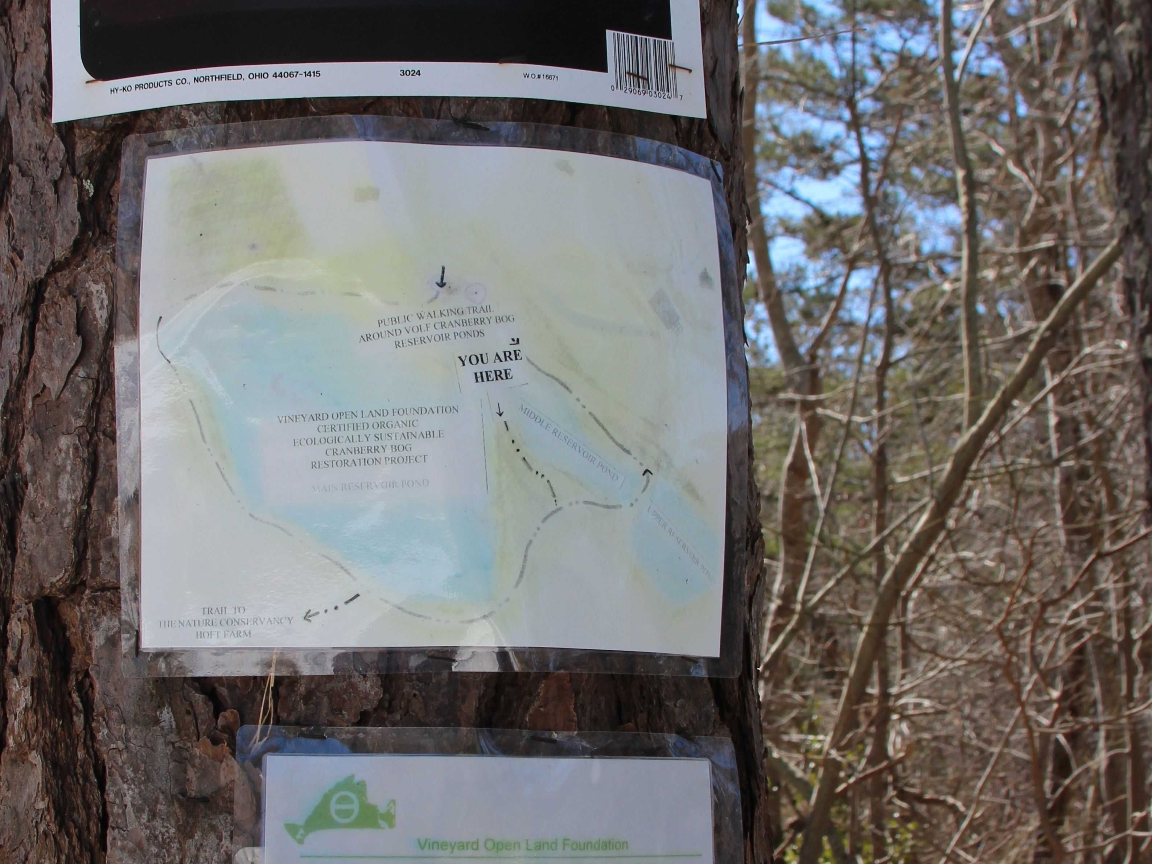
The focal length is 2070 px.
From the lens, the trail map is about 878 mm away.
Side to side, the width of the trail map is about 253 mm.
